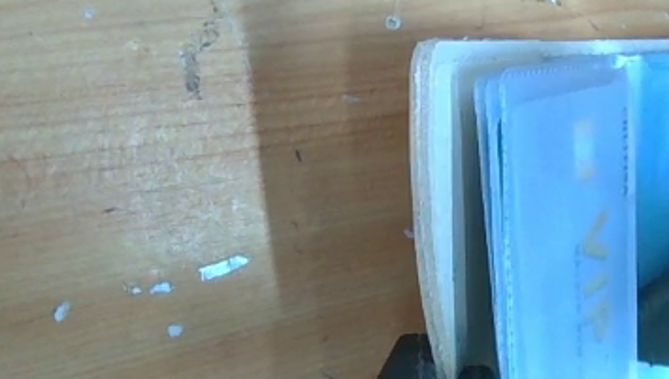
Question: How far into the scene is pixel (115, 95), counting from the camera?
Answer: I'd say 13.4 centimeters.

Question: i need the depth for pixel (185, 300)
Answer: Roughly 14.1 centimeters.

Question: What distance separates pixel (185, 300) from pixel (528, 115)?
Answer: Best guess: 6.5 centimeters.

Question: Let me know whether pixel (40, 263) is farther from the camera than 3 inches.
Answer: Yes.

